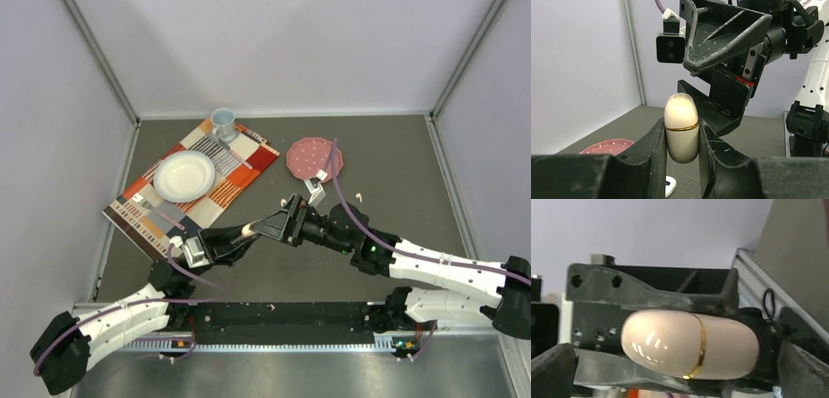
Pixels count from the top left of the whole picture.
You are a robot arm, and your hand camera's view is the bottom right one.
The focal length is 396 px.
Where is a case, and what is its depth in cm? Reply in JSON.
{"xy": [689, 346], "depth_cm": 12.8}
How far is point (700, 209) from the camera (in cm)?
69.3
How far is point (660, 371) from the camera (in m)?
0.14
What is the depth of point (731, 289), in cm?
19.9
